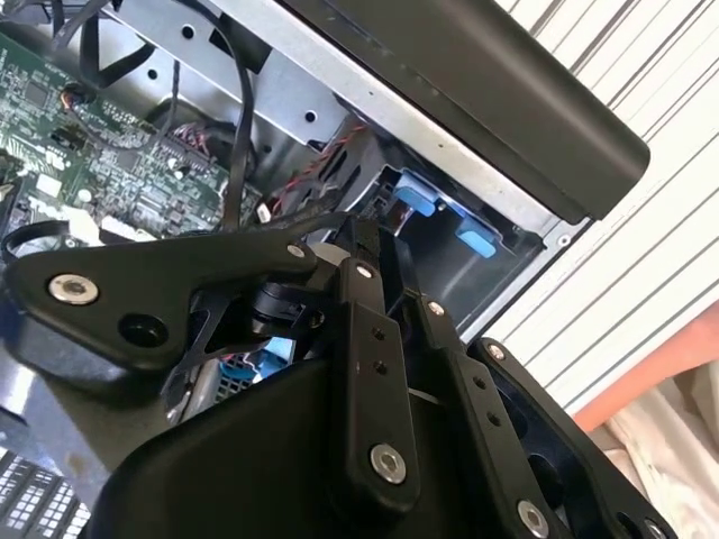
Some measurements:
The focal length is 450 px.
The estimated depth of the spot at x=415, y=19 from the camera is 12.7 cm.
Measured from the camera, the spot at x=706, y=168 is 33.8 cm away.
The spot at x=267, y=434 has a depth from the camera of 6.8 cm.
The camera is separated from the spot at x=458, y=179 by 15.2 cm.
